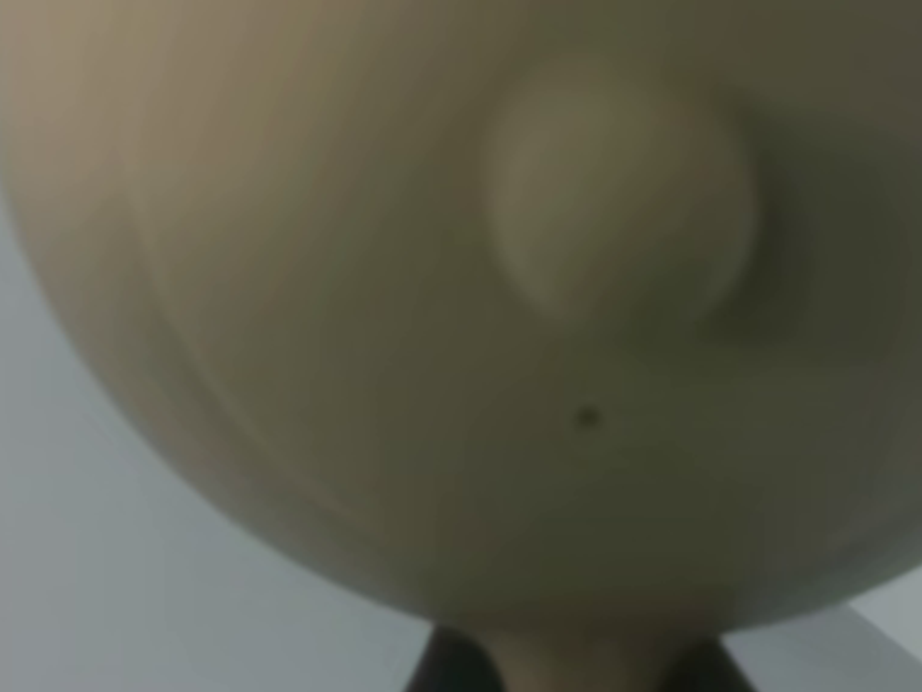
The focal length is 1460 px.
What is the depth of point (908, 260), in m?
0.09
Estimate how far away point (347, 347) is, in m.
0.09
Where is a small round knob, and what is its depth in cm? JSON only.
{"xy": [623, 182], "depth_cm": 8.4}
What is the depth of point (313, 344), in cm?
9.2
